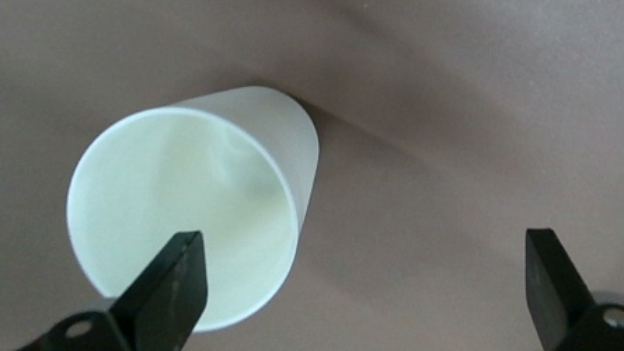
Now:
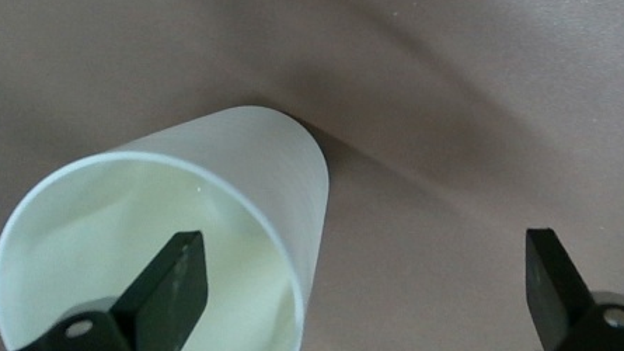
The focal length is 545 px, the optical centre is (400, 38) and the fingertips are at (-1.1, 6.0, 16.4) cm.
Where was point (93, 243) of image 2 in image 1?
[134, 195]
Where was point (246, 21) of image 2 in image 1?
[245, 18]
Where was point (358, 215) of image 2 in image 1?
[345, 173]
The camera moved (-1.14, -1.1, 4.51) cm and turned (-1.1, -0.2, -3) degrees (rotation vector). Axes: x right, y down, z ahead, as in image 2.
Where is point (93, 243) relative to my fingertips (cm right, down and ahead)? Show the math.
Same point in image 1: (134, 195)
Lens distortion: small
Without the rotation = (134, 195) rotated by (1.1, 0.2, 3) degrees = (130, 170)
Parallax in y = 170 - 243 = -73 px
Pixels from centre = 170 - 38 = 132 px
Depth = (focal length * move down - pixels from centre * move ahead) / parallax = (545 * (-1.1) - 132 * 4.51) / (-73) = (-599.5 - 595.32) / (-73) = -1194.82 / (-73) = 16.4 cm
Right of the camera ~ -9.4 cm
Down from the camera ~ 6.2 cm
From the fingertips = (right, down, depth) - fingertips = (-9.4, 6.2, 16.4) - (-1.1, 6.0, 16.4) = (-8.3, 0.2, 0.0) cm
Between the fingers? no
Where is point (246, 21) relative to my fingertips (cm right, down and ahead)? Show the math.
Same point in image 1: (245, 18)
Lens distortion: small
Without the rotation = (245, 18) rotated by (1.1, 0.2, 3) degrees = (248, 0)
Parallax in y = 0 - 21 = -21 px
Pixels from centre = 0 - 38 = -38 px
Depth = (focal length * move down - pixels from centre * move ahead) / parallax = (545 * (-1.1) - (-38) * 4.51) / (-21) = (-599.5 - (-171.38)) / (-21) = -428.12 / (-21) = 20.4 cm
Right of the camera = (x - centre x) * depth / focal length = (246 - 400) * 20.4 / 545 = -5.8 cm
Down from the camera = (y - centre y) * depth / focal length = (21 - 38) * 20.4 / 545 = -0.6 cm
From the fingertips = (right, down, depth) - fingertips = (-5.8, -0.6, 20.4) - (-1.1, 6.0, 16.4) = (-4.7, -6.6, 4.0) cm
Between the fingers? no
